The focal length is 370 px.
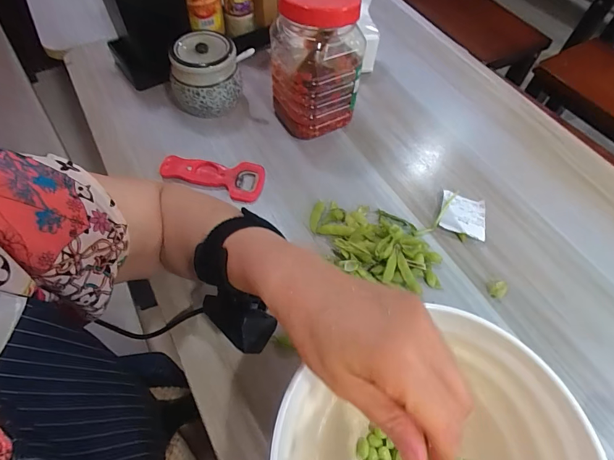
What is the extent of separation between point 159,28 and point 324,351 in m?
0.538

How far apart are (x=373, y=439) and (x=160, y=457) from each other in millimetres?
205

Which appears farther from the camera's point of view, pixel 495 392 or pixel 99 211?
pixel 495 392

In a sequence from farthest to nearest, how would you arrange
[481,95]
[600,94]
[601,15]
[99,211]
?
[601,15], [600,94], [481,95], [99,211]

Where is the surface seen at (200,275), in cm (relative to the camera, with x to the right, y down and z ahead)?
(-8.2, 3.5, 28.7)

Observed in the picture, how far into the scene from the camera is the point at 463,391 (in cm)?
18.9

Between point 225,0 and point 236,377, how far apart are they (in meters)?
0.522

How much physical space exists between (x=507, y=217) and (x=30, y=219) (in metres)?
0.480

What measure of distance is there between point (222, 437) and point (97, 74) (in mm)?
546

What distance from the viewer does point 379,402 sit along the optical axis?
188mm

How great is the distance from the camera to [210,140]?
1.661ft

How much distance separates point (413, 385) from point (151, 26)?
0.579m

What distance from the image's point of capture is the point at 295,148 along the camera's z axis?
1.645ft

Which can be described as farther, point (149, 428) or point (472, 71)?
point (472, 71)

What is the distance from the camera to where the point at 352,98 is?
48.9 cm

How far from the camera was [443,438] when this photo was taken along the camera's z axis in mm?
177

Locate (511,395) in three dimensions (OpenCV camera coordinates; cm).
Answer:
(16.2, 13.1, 29.5)

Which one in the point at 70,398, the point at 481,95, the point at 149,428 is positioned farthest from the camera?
the point at 481,95

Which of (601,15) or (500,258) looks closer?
(500,258)

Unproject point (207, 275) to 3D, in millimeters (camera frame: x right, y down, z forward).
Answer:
(-76, 35, 286)

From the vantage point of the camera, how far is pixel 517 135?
0.538m

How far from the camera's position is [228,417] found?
1.089 ft

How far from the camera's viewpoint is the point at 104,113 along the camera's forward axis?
1.765ft
